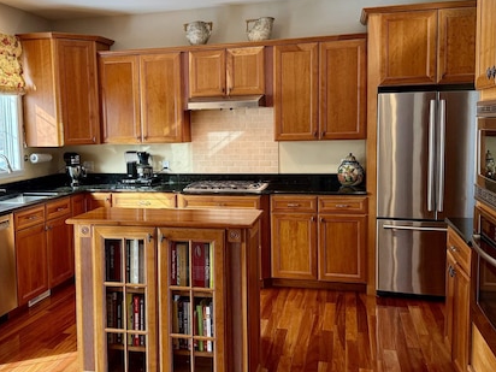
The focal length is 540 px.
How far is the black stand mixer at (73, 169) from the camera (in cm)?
574.6
